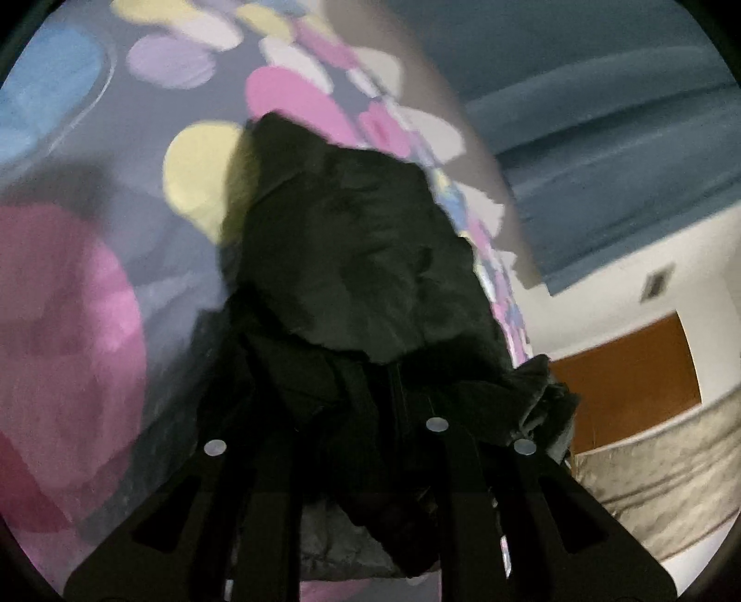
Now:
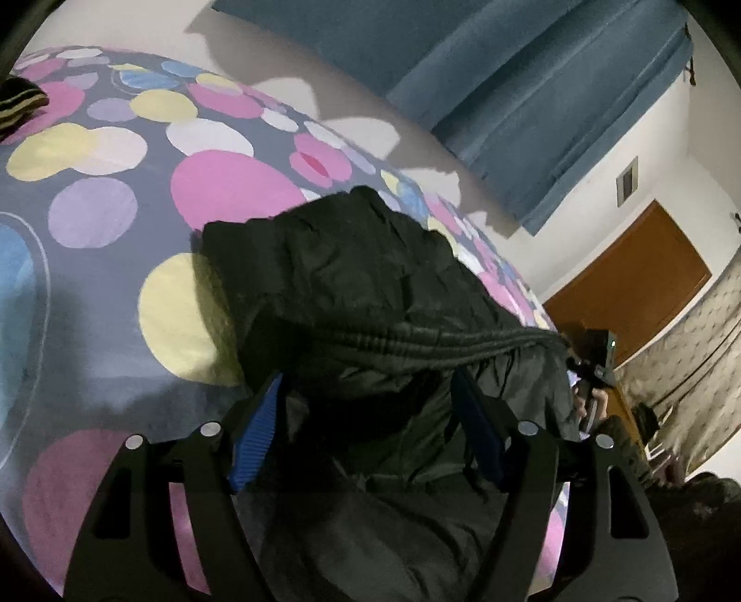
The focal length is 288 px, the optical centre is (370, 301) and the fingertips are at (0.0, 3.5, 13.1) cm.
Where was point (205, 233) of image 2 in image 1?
[264, 119]
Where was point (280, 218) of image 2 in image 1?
[333, 146]
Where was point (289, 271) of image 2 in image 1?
[327, 174]
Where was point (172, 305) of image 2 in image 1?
[205, 153]
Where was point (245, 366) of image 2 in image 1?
[246, 236]
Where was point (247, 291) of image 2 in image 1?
[279, 174]
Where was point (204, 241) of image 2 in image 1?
[258, 126]
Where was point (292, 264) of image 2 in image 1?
[332, 171]
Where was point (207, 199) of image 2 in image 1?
[274, 103]
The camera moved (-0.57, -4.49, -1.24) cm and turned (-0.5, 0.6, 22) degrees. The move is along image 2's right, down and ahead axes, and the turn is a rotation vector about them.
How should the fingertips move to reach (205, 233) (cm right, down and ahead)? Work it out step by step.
Same point in image 1: (264, 119)
Lens distortion: too large to triangulate
Depth ≈ 16.7 cm
Right of the camera ≈ -11.1 cm
Down from the camera ≈ -4.6 cm
Offset = (right, down, depth) - fingertips = (-11.1, -4.6, 16.7) - (0.0, 3.5, 13.1) = (-11.1, -8.1, 3.6) cm
If I closed now, would that point be between the fingertips? no
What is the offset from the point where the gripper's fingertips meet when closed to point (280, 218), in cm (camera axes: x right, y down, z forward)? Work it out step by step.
Same point in image 1: (333, 146)
Lens distortion: too large to triangulate
Depth ≈ 22.9 cm
Right of the camera ≈ -7.6 cm
Down from the camera ≈ -7.0 cm
Offset = (right, down, depth) - fingertips = (-7.6, -7.0, 22.9) - (0.0, 3.5, 13.1) = (-7.6, -10.5, 9.8) cm
If I closed now, would that point be between the fingertips? no
